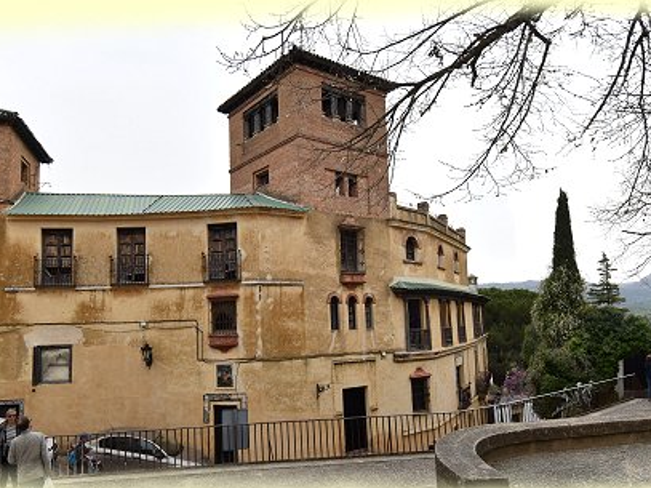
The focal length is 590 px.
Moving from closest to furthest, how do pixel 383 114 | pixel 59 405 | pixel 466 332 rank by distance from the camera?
pixel 383 114
pixel 59 405
pixel 466 332

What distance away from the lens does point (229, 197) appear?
76.1 feet

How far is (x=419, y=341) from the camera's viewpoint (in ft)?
83.2

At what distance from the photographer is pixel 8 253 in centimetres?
2148

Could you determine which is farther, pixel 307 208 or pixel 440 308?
pixel 440 308

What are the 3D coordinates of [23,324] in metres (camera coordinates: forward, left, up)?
(21.26, 10.31, -2.75)

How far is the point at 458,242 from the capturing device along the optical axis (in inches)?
1279

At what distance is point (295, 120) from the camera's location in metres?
23.4

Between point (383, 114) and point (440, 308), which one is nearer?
point (383, 114)

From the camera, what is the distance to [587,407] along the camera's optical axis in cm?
2409

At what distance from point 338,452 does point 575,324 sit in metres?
14.5

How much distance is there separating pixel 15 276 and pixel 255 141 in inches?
415

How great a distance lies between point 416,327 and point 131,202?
12603 mm

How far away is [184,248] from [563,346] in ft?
59.9

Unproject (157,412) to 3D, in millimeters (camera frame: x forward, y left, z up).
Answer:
(21415, 5869, -5925)

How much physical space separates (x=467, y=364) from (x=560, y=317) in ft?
17.4

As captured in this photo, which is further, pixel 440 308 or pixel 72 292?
pixel 440 308

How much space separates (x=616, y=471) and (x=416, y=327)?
1857 cm

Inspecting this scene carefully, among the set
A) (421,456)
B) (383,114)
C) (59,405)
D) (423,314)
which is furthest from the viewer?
(423,314)

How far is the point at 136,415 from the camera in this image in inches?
840

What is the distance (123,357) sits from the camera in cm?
2157

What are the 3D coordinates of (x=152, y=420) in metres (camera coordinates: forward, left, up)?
(21.38, 6.02, -6.19)

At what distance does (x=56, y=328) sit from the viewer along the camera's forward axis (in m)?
21.5
